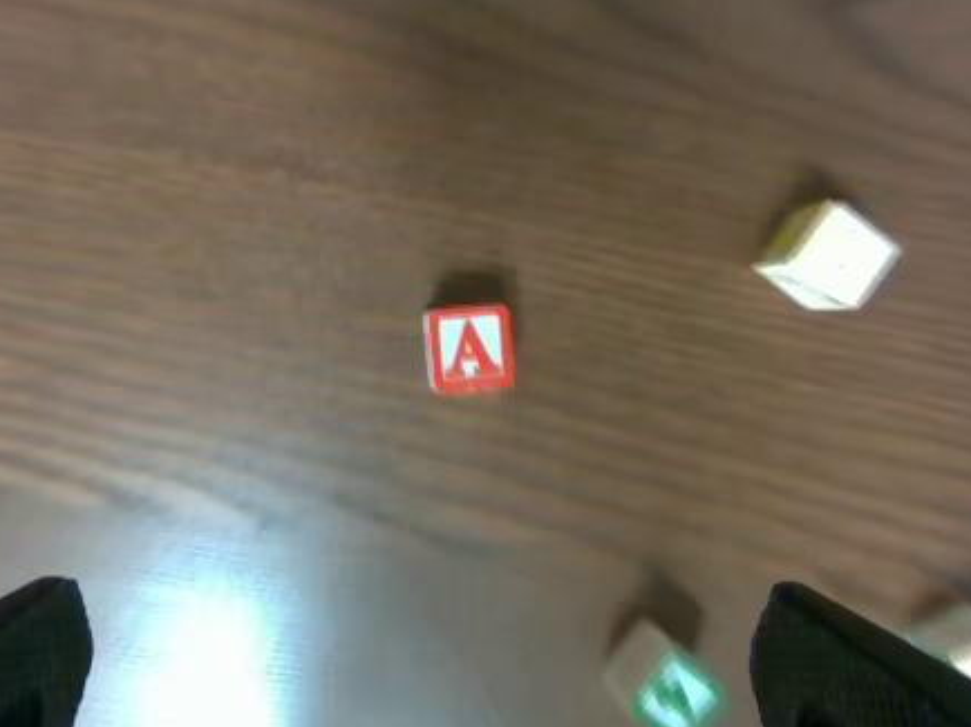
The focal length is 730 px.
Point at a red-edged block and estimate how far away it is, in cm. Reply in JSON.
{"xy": [466, 329], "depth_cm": 26.5}
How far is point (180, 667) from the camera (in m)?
0.296
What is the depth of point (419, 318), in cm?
29.4
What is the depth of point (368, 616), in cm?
29.9
